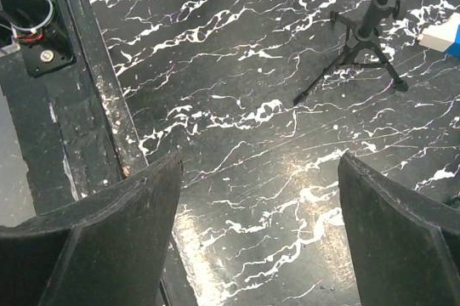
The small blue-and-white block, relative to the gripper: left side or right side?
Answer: The answer is right.
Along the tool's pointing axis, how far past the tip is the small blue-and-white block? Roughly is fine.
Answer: It's 304 mm.
